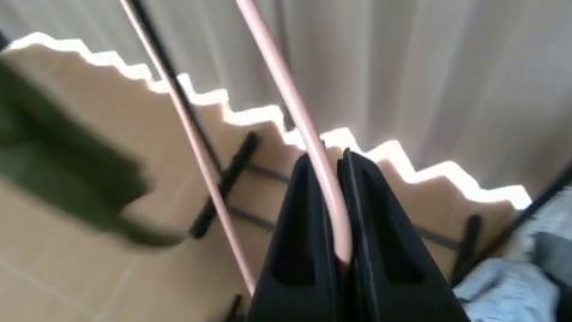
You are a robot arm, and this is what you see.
(1) Which of the spot at (210,10) and the spot at (534,46) is the camera farther from?
Solution: The spot at (210,10)
(2) Compare the depth of the spot at (333,30) and the spot at (160,214); which is closer to the camera?
Solution: The spot at (333,30)
(3) What is the depth value of the spot at (240,179)?
Solution: Roughly 122.4 centimeters
(4) Which is closer to the camera if you compare the spot at (234,27) and the spot at (55,5)?
Solution: The spot at (234,27)
